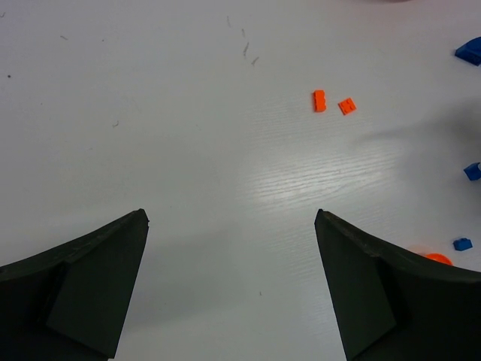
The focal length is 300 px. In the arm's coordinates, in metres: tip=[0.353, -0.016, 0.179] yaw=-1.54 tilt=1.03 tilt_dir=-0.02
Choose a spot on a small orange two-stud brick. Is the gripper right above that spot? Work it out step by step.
Small orange two-stud brick: pixel (348, 107)
Spot straight below the gripper: (225, 223)
Gap right in the picture ~ 0.143 m
Gap up in the picture ~ 0.133 m
Picture right, in the arm's axes = (cos(yaw), sin(yaw)) = (cos(-1.54), sin(-1.54)) = (0.031, -1.000)
Picture up, in the arm's axes = (-sin(yaw), cos(yaw)) = (1.000, 0.031)
Move = gap right * picture right + gap up * picture up = 0.143 * (0.031, -1.000) + 0.133 * (1.000, 0.031) = (0.137, -0.139) m
Target = tip + move = (0.353, -0.016) + (0.137, -0.139) = (0.490, -0.155) m
Distance to move = sqrt(0.137**2 + (-0.139)**2) = 0.195 m
Lined up (within 0.02 m)? 0.195 >= 0.02, so no
